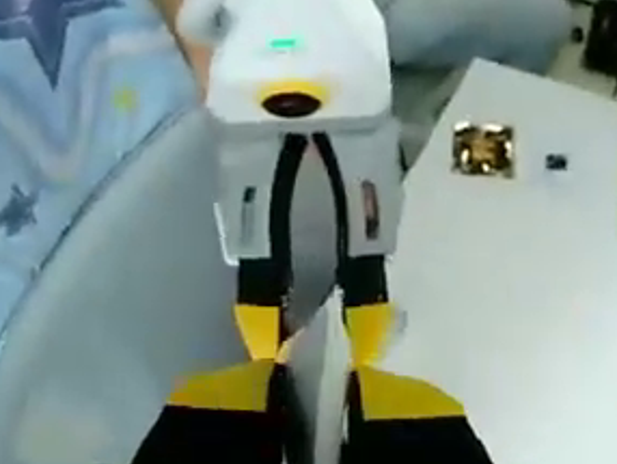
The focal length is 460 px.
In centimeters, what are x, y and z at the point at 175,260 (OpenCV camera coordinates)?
(-10.4, 2.4, 35.1)

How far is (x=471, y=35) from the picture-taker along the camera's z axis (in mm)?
848

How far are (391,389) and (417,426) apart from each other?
0.052 ft

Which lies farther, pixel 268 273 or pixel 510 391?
pixel 510 391

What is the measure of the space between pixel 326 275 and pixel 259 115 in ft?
0.77

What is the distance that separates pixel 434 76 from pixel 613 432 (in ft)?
2.78

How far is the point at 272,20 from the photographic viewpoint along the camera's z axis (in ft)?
0.49

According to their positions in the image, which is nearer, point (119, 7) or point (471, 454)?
point (471, 454)

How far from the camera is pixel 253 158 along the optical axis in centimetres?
21.6

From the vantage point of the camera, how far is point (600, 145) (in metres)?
0.39

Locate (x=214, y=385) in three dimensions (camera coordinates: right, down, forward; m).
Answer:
(-0.021, 0.035, 0.097)

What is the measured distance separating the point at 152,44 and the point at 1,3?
116 mm

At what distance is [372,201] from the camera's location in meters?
0.21

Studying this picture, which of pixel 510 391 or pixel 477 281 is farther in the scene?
pixel 477 281

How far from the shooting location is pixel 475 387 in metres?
0.32

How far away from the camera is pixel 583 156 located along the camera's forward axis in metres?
0.39

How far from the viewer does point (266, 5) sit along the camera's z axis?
152mm
